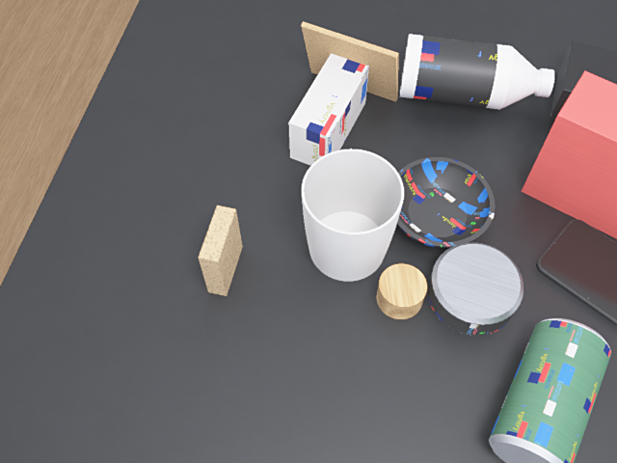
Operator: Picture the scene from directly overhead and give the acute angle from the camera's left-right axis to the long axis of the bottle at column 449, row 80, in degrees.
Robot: 10
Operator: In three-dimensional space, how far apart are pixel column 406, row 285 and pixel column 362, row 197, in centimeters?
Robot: 10.1
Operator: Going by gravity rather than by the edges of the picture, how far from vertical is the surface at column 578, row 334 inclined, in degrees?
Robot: 86
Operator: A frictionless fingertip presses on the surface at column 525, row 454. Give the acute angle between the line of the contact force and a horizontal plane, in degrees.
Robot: 0
